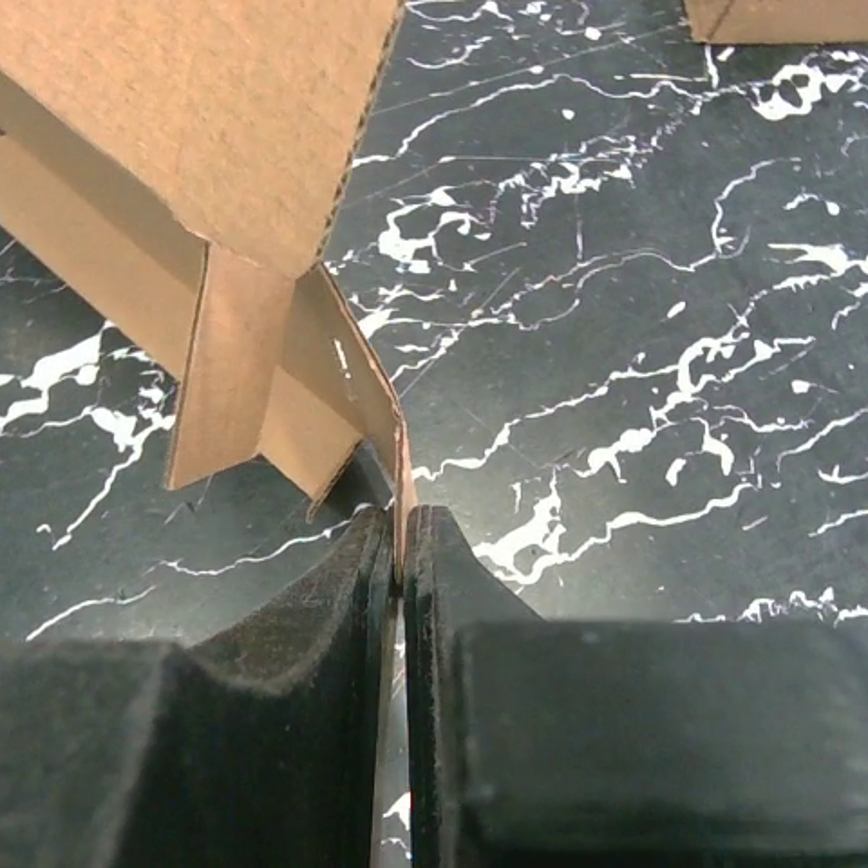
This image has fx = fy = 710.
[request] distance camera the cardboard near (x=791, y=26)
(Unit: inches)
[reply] 12.9 in
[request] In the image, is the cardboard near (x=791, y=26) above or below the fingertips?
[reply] above
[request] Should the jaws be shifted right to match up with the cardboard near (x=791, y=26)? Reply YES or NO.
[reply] YES
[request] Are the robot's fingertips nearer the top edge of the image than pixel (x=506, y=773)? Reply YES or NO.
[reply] YES
